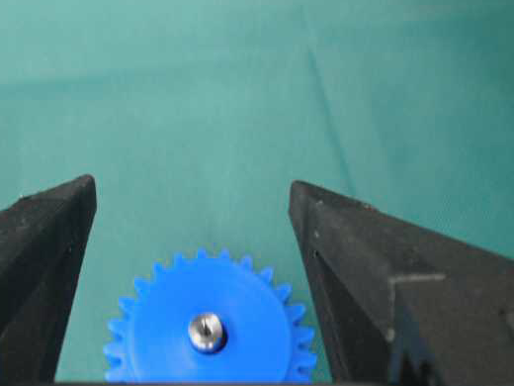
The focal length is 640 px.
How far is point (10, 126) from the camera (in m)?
0.33
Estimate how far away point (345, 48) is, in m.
0.35
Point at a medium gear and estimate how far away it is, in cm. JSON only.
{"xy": [163, 332], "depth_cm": 22.8}
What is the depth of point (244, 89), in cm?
34.1
